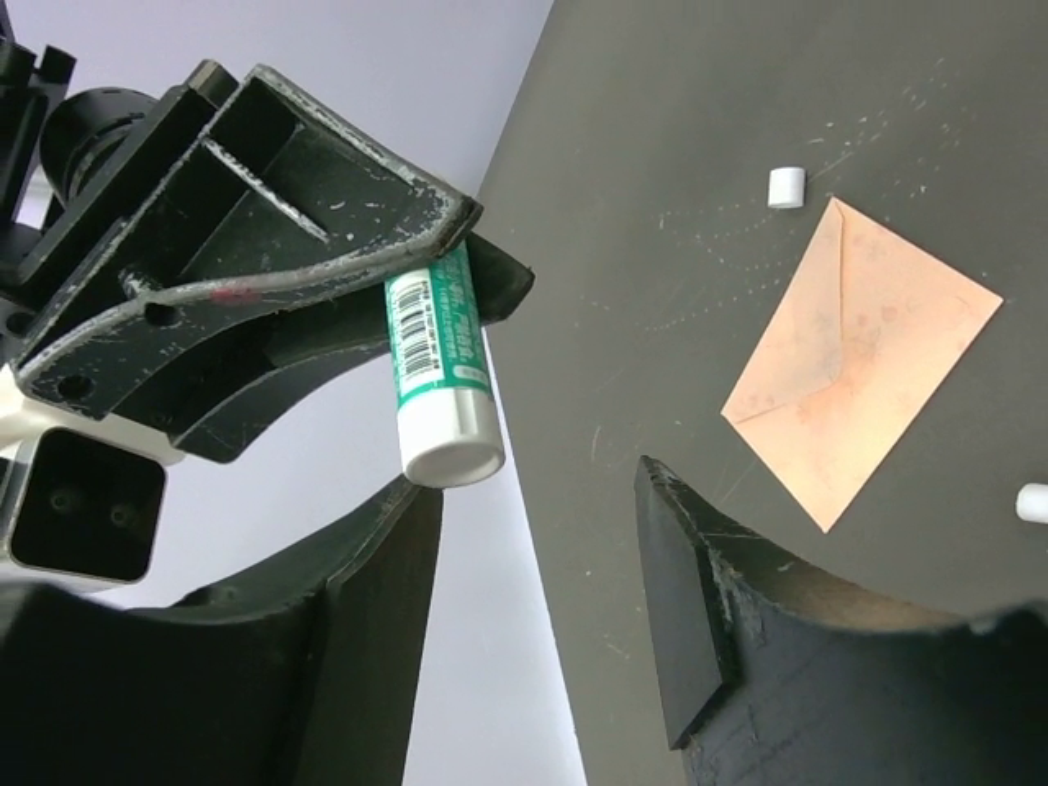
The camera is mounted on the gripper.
Query: I'm curious how wide the glue stick at x=449, y=429 is. No need to be exact. Reply in plain English.
Result: Around 2 cm across.
Query: Range to the small white cap at x=788, y=179? No need to be exact. Reply in plain English.
Result: It's about 38 cm away.
Query: How long is the glue stick at x=449, y=429 at its longest point? No need to be exact. Reply in plain English.
Result: close to 4 cm
Query: What's the span of the envelope along its longest direction? No need to be exact. Reply in plain English.
Result: 16 cm.
Query: Please tell me whether the glue stick at x=449, y=429 or the envelope is farther from the camera. Reply in plain English.
Result: Looks like the envelope.
